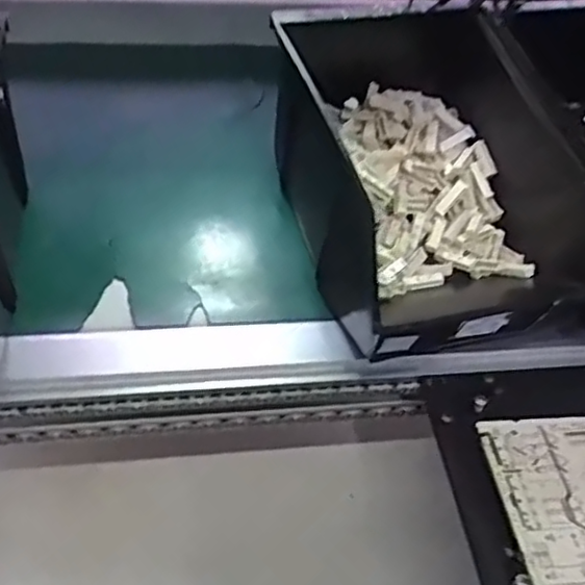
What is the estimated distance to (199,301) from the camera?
18.46 inches

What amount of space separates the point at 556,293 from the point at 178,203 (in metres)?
0.266

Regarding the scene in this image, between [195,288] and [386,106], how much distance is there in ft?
0.638

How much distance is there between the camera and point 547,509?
0.397m

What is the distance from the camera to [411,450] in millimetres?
515

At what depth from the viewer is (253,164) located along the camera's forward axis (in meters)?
0.529

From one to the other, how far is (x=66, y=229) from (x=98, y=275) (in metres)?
0.046

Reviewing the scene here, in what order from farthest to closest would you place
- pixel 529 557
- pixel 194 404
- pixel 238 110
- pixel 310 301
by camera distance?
1. pixel 238 110
2. pixel 310 301
3. pixel 194 404
4. pixel 529 557

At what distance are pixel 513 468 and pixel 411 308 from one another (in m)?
0.121

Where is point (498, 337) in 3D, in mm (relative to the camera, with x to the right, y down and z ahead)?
(128, 28, 437)

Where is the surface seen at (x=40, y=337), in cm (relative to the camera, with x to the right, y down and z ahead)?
(-15.6, 2.8, 43.0)

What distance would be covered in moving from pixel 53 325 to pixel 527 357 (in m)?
0.314

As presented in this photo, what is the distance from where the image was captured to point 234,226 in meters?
0.509

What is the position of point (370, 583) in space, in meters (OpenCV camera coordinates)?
(0.052, 0.195, 0.469)

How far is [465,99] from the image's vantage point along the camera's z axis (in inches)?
20.55

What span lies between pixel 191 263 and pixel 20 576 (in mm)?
233

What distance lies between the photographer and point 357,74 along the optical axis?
1.614 feet

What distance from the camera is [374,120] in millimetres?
511

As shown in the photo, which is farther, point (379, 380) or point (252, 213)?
point (252, 213)

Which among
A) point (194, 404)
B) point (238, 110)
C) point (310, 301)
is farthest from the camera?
point (238, 110)

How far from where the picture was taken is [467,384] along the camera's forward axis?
0.440 meters

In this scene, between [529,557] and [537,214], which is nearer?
[529,557]

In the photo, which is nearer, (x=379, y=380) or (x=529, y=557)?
(x=529, y=557)
